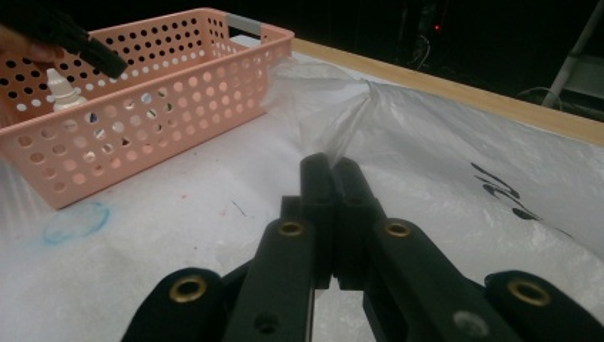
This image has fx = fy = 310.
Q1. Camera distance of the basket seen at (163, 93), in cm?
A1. Looks like 27.5 centimeters.

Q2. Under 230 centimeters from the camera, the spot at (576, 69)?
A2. yes

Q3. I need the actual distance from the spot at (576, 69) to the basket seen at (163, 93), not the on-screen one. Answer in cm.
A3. Estimated: 159.0 centimeters.

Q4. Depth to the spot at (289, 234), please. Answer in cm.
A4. Estimated at 7.1 centimeters.

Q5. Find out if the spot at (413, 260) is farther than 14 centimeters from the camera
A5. no

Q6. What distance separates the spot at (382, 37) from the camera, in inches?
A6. Somewhere near 57.3 inches.

